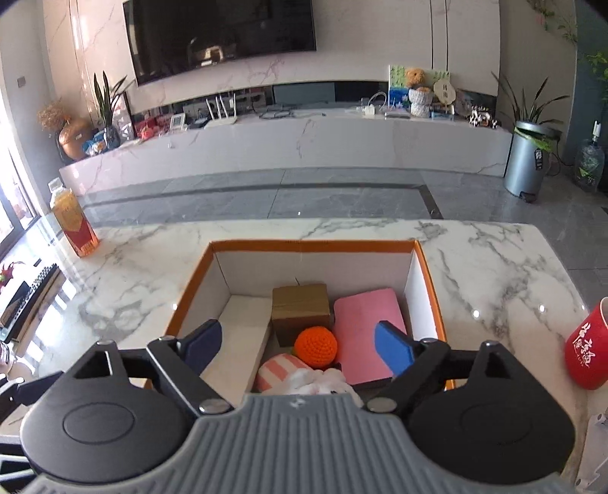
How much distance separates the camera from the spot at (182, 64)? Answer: It's about 1343 millimeters away.
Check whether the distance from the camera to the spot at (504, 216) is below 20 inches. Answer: no
